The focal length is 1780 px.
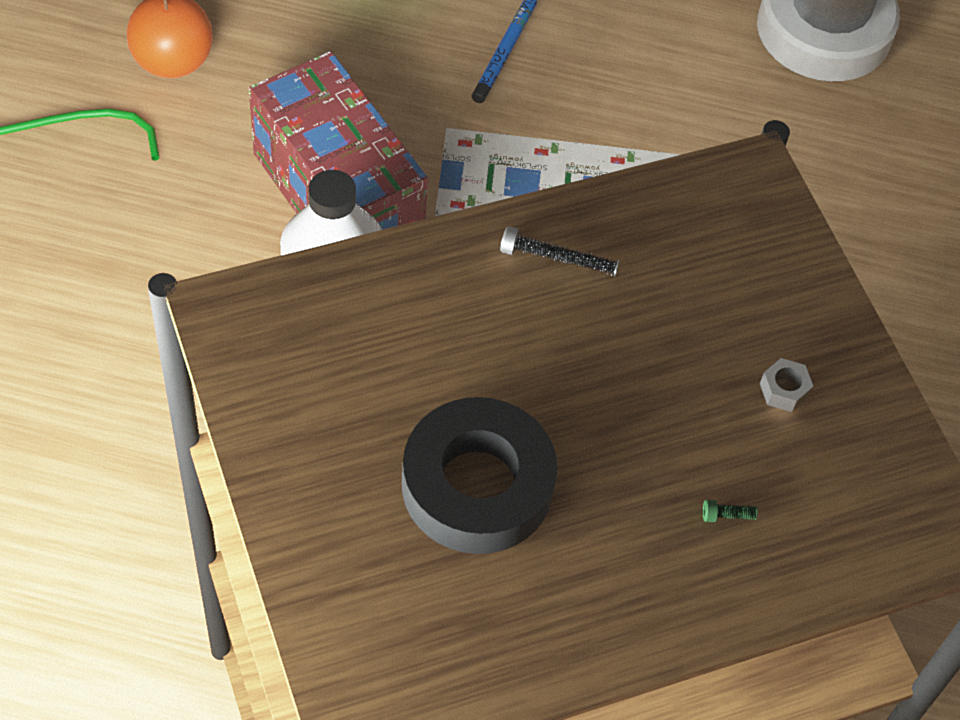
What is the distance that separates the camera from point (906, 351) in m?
1.323

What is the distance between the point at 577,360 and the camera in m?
0.793

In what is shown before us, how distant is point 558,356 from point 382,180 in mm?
508

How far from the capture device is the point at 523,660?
0.717 metres

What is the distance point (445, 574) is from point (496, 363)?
0.105 m

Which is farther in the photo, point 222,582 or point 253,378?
point 222,582

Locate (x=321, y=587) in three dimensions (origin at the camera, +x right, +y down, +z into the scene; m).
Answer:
(-0.065, 0.093, 0.728)

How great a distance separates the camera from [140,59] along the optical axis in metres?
1.383

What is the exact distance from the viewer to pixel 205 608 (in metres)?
1.095

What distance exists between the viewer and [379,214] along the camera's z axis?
1.280 meters

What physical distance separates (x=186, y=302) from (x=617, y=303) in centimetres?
19.4

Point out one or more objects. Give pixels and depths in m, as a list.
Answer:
- box (333,134): 1.293 m

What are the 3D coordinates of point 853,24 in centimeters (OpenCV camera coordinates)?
(30.0, -27.0, 143.1)

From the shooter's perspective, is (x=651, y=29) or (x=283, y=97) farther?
(x=651, y=29)

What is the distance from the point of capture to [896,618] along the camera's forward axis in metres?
1.209

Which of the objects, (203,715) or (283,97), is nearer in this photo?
(203,715)

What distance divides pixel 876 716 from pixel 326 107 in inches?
22.75

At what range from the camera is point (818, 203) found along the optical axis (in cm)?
139.0
